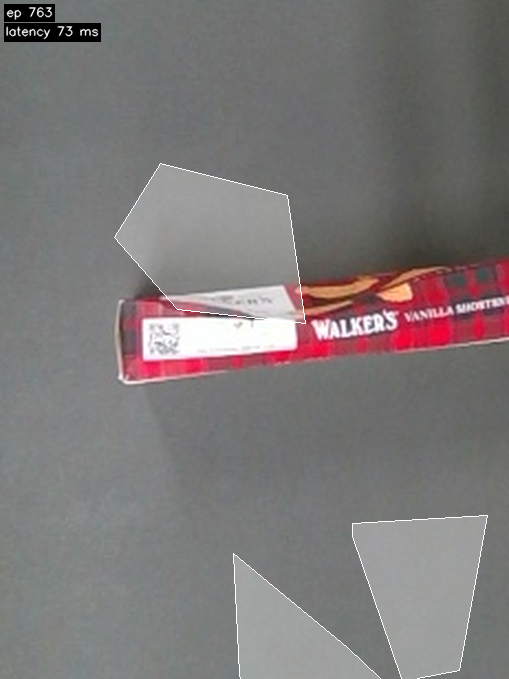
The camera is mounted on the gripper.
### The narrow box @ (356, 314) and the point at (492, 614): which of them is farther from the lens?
point at (492, 614)

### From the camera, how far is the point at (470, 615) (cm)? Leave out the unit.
53.9

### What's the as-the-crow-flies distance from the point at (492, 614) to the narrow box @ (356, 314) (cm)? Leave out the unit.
24.3

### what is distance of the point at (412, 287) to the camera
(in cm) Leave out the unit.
43.3

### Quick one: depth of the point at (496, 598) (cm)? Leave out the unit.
54.0

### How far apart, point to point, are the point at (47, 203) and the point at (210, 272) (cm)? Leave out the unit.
10.1

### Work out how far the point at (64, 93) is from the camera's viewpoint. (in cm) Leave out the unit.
50.8

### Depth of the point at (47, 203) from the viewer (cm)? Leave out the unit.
51.1

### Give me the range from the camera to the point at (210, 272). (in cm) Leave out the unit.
51.8

